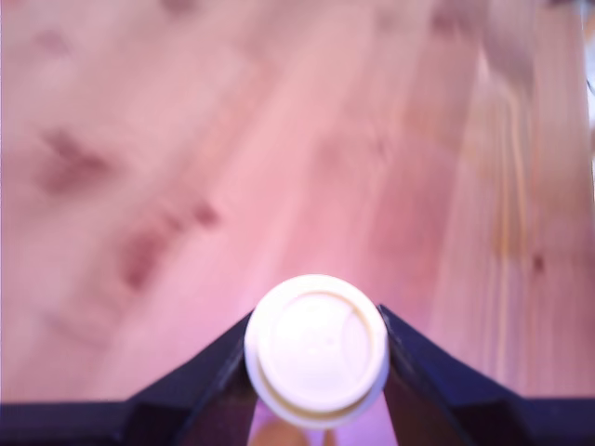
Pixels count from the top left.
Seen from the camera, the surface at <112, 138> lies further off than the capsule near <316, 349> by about 159 mm.
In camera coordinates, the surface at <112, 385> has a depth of 184 mm.
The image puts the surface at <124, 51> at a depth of 312 mm.
